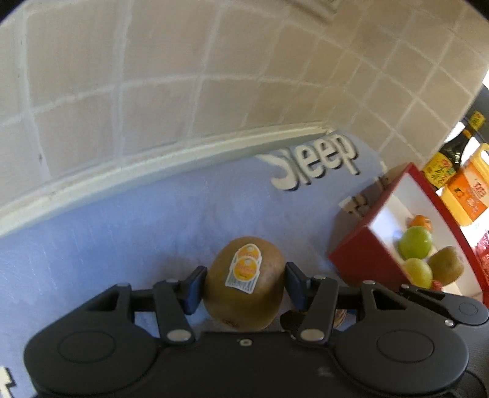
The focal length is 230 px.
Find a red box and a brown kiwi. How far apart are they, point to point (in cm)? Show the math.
Red box: at (363, 254), depth ≈ 19.6 cm
Brown kiwi: at (244, 286), depth ≈ 11.9 cm
Gap in the image plane ≈ 11.2 cm
Depth gap = 19.6 − 11.9 = 7.7 cm
Straight-line distance = √(gap in the image plane² + depth gap²) = √(11.2² + 7.7²) = 13.6 cm
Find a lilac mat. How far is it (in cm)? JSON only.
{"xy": [122, 232], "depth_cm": 17.3}
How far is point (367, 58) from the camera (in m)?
0.291
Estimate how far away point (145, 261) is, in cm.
16.8
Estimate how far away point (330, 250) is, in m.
0.242
